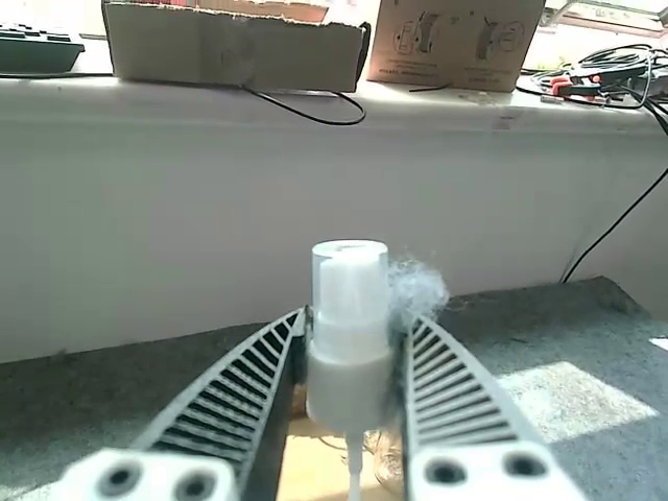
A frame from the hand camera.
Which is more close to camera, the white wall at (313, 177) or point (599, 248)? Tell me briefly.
The closer one is the white wall at (313, 177).

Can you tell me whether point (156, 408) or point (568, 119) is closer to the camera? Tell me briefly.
Going with point (156, 408).

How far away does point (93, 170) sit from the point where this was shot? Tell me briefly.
The depth is 38.8 centimetres.

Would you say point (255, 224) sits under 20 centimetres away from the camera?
no

